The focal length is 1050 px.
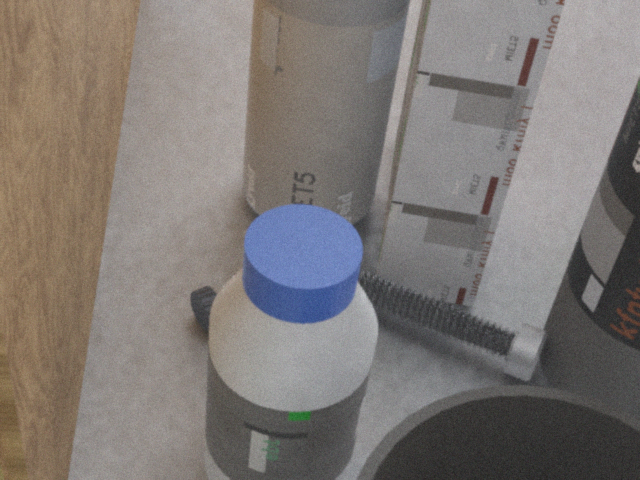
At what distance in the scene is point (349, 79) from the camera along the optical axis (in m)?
0.351

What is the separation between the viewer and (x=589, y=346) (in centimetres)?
33.9

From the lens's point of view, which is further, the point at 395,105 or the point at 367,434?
the point at 395,105

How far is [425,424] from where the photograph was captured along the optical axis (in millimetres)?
236

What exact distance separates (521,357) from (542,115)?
0.158 meters

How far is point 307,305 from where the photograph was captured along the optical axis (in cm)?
25.9

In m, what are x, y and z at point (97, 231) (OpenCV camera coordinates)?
(-0.078, -0.003, 0.370)

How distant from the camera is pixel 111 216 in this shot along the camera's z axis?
402mm

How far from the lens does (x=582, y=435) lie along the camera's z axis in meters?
0.249

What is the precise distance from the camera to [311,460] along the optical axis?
0.967 ft

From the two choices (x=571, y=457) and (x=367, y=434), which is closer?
(x=571, y=457)

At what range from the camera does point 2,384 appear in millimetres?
224

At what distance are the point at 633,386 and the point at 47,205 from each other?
0.193m

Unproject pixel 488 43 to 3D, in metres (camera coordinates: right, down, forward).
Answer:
(0.049, -0.058, 0.308)

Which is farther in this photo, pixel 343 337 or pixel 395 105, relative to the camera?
pixel 395 105

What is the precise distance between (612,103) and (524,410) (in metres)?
0.275

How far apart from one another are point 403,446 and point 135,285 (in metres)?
0.169
